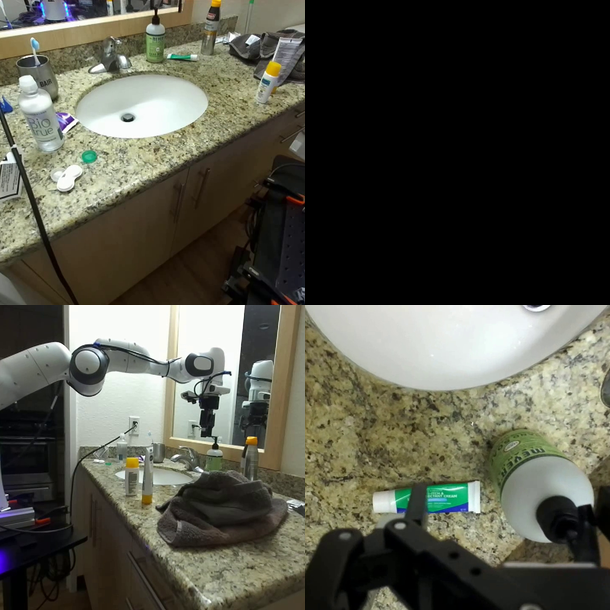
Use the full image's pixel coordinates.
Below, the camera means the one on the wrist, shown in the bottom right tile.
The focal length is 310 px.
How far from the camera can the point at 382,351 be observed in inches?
12.14

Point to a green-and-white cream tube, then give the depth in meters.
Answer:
(449, 498), 0.337 meters

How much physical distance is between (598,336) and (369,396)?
0.23 meters

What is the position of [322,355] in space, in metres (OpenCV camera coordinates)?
(-0.132, -0.100, 0.303)

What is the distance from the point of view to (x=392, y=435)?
0.33 meters

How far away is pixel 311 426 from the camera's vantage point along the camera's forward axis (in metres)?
0.32

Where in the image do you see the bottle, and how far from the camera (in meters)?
[544,487], 0.204 meters

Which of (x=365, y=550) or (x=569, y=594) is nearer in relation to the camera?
(x=569, y=594)

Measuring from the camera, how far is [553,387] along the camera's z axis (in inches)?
12.39

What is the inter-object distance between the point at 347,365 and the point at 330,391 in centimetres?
3.2

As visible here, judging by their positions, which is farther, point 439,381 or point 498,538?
point 498,538

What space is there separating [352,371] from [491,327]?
14.4 cm

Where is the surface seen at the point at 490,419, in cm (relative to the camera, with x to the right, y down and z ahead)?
(3.4, -4.0, 32.3)

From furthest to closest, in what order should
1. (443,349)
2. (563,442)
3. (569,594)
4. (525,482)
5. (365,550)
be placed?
(563,442) → (443,349) → (525,482) → (365,550) → (569,594)

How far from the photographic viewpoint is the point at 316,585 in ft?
0.28

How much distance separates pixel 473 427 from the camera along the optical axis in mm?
326

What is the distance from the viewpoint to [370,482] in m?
0.34

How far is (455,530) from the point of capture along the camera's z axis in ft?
1.19

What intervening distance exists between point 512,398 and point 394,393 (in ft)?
0.39
